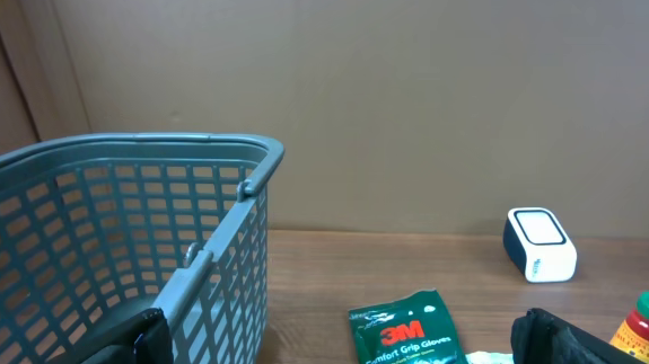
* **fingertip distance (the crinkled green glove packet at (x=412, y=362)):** 39 cm
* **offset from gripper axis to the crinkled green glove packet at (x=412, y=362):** 8 cm to the right; 30 cm down
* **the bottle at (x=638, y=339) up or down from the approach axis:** down
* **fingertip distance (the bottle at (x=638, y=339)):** 39 cm
